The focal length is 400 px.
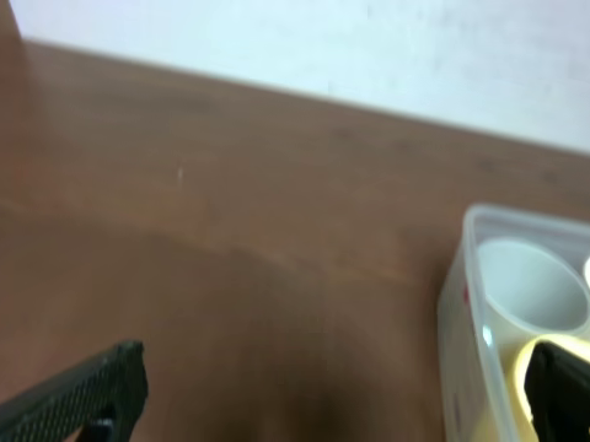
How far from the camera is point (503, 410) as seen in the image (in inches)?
6.63

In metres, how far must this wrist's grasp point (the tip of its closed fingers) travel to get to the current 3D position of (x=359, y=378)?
0.20

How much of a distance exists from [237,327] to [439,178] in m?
0.31

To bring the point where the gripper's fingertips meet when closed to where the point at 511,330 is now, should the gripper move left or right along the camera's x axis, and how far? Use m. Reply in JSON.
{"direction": "right", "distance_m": 0.117}

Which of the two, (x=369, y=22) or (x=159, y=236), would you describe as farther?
(x=369, y=22)

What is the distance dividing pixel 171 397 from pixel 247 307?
82 millimetres

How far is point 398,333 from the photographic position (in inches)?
12.09

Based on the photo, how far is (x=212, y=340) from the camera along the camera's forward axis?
29.1 centimetres

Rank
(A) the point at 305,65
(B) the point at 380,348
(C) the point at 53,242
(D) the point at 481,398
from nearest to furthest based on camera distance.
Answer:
1. (D) the point at 481,398
2. (B) the point at 380,348
3. (C) the point at 53,242
4. (A) the point at 305,65

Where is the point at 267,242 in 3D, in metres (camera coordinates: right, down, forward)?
(-0.024, 0.020, 0.368)

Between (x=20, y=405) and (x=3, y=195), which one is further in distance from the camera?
(x=3, y=195)

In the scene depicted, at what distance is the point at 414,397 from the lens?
0.885ft

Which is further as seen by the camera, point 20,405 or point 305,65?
point 305,65

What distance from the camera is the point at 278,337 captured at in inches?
11.67

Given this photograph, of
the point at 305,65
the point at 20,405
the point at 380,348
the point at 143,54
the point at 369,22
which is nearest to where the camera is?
the point at 20,405

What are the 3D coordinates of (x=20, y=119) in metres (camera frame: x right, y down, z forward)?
(-0.308, -0.114, 0.476)

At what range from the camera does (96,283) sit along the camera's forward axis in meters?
0.32

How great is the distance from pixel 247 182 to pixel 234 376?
21.6 centimetres

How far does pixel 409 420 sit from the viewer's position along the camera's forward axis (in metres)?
0.26

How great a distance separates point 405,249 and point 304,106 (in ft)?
0.95

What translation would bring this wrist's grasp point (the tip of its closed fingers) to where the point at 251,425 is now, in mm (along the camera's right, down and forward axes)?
(-35, 93, 154)

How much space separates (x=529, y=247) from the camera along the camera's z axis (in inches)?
10.45

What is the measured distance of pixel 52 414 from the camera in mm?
72

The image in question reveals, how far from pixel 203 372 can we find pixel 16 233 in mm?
206

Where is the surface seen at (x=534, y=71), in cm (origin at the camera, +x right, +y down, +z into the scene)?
(31.4, -19.7, 49.4)

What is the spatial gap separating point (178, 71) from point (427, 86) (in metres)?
0.37

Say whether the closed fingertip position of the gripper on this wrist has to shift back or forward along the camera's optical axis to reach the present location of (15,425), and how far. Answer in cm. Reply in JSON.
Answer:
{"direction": "back", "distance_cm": 3.0}
